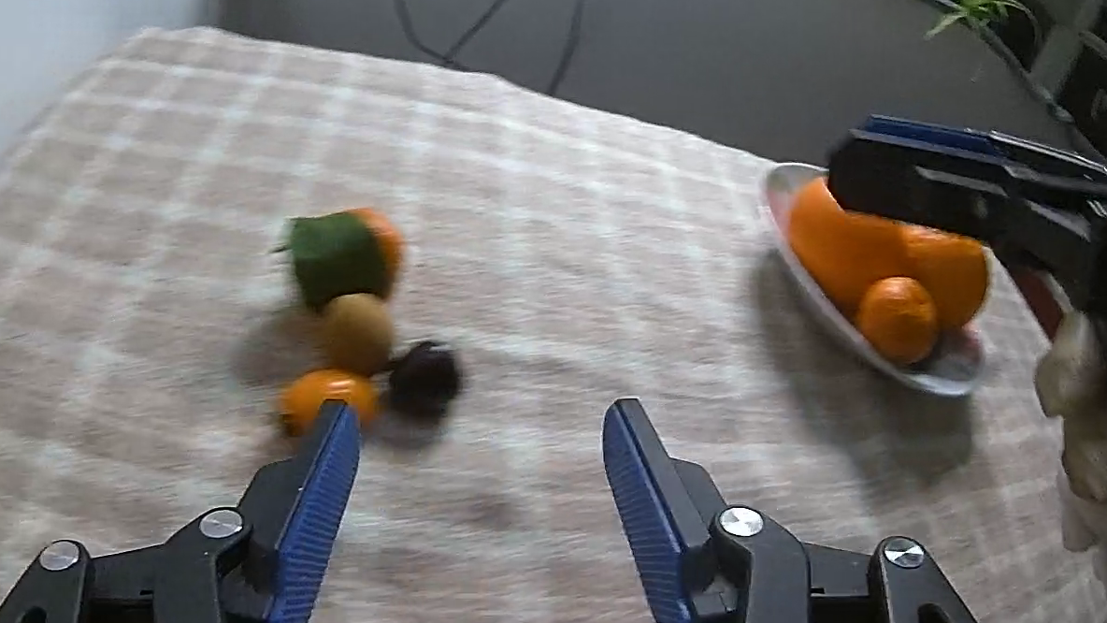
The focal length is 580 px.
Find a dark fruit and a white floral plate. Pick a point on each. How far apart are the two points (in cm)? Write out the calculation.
Dark fruit: at (427, 374), depth: about 17.7 cm
White floral plate: at (957, 366), depth: about 23.7 cm
Gap across the image: about 28.4 cm
Depth gap = 23.7 - 17.7 = 6.0 cm
Distance = sqrt(gap across the image^2 + depth gap^2) = sqrt(28.4^2 + 6.0^2) = 29.0 cm
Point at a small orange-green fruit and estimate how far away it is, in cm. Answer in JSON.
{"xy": [303, 395], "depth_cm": 15.6}
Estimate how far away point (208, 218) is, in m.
0.217
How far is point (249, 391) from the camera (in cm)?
16.9
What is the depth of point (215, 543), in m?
0.071
